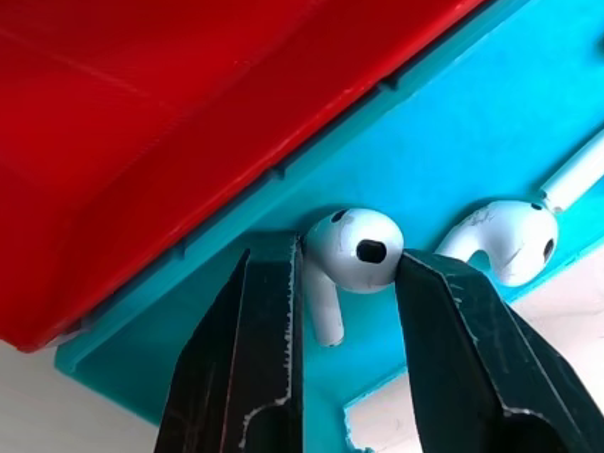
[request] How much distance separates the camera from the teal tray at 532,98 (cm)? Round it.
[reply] 9 centimetres
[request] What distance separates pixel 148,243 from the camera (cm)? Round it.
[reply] 8 centimetres
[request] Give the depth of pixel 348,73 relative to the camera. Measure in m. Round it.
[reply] 0.07 metres
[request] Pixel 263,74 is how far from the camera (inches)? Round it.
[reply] 3 inches
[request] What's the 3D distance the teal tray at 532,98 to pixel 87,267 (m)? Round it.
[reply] 0.08 metres
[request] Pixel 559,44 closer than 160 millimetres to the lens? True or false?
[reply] true
